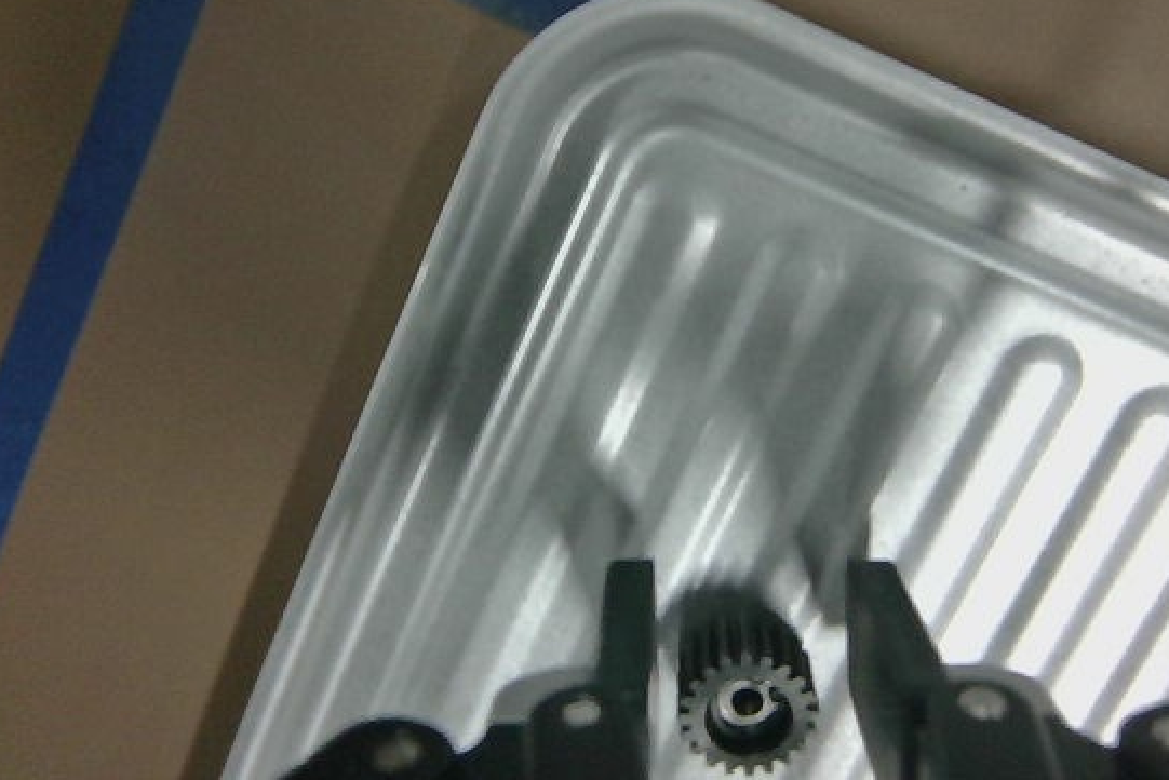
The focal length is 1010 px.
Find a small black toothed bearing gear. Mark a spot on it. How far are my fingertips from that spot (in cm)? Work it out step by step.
Where the fingertips would meet: pixel (750, 623), depth ≈ 16.0 cm
Small black toothed bearing gear: pixel (746, 694), depth ≈ 15.3 cm
Forward = object depth - fingertip depth = 15.3 - 16.0 = -0.7 cm
Right of the fingertips ≈ -0.1 cm
Down from the fingertips ≈ 0.9 cm
Distance = √(forward² + right² + down²) = √((-0.7)² + (-0.1)² + 0.9²) = 1.1 cm
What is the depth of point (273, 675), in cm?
15.7
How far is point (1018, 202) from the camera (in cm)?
14.7
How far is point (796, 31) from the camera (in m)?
0.132
